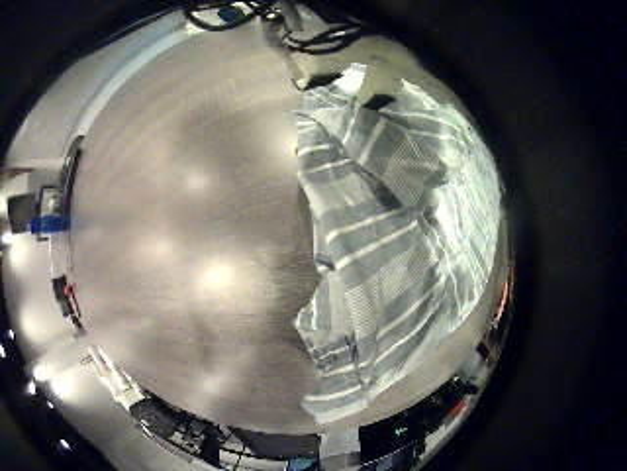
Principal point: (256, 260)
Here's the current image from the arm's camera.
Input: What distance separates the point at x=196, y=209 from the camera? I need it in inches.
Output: ~4.9 in
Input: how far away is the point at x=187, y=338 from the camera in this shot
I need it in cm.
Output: ~15.7 cm
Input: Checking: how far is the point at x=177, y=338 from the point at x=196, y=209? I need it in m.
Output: ~0.160 m
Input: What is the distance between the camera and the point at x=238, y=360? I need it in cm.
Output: ~14.2 cm
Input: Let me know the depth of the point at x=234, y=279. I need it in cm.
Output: ~12.6 cm
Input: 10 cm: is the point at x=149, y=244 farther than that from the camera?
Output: yes
